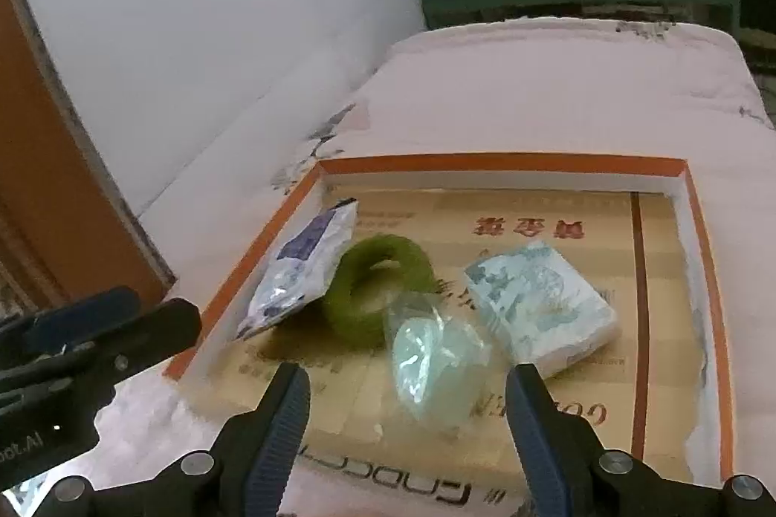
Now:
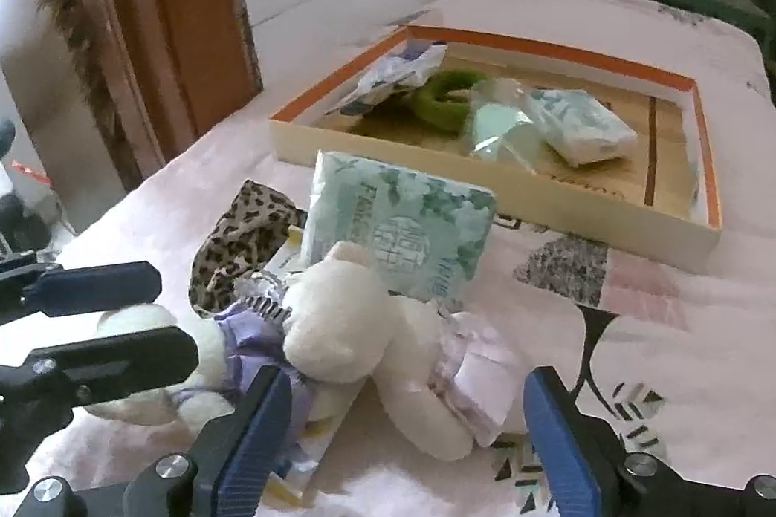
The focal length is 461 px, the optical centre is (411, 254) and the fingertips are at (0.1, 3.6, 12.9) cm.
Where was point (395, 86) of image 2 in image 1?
[289, 310]
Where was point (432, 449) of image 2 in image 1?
out of view
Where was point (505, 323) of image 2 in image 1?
out of view
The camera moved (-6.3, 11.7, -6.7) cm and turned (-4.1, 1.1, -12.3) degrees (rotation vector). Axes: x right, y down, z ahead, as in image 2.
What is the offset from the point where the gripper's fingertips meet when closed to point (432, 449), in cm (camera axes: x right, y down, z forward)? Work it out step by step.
Same point in image 1: out of view, so can't triangulate
Estimated depth ~ 15.1 cm
Right of the camera ~ 0.7 cm
Down from the camera ~ 6.8 cm
From the fingertips = (right, down, depth) - fingertips = (0.7, 6.8, 15.1) - (0.1, 3.6, 12.9) = (0.6, 3.2, 2.2) cm
Between the fingers? no
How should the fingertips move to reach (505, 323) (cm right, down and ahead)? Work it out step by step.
Same point in image 1: out of view, so can't triangulate
Estimated depth ~ 21.5 cm
Right of the camera = (x - centre x) * depth / focal length = (505 - 411) * 21.5 / 461 = 4.4 cm
Down from the camera = (y - centre y) * depth / focal length = (323 - 254) * 21.5 / 461 = 3.2 cm
From the fingertips = (right, down, depth) - fingertips = (4.4, 3.2, 21.5) - (0.1, 3.6, 12.9) = (4.3, -0.4, 8.6) cm
Between the fingers? no
